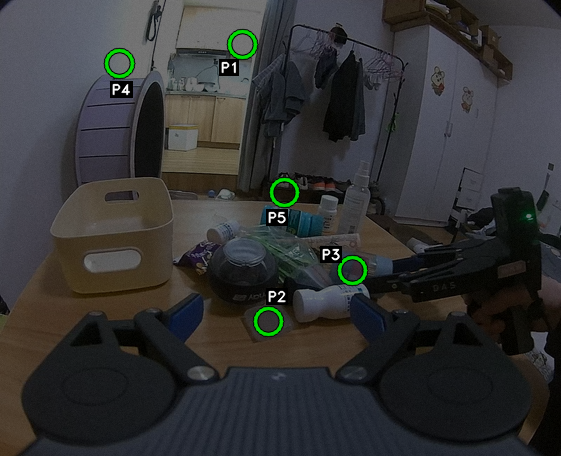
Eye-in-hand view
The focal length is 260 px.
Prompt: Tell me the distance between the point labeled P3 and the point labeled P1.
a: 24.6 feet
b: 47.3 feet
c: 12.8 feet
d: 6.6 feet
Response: c

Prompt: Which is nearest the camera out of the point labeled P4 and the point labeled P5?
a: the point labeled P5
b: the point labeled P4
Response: b

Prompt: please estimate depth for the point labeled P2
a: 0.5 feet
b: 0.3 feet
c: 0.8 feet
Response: c

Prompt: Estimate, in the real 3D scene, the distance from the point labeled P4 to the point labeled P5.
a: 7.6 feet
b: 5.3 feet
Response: b

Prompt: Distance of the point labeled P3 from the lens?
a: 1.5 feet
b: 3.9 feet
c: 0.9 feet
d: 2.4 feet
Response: c

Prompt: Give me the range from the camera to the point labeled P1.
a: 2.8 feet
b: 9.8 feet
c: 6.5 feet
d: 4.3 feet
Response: b

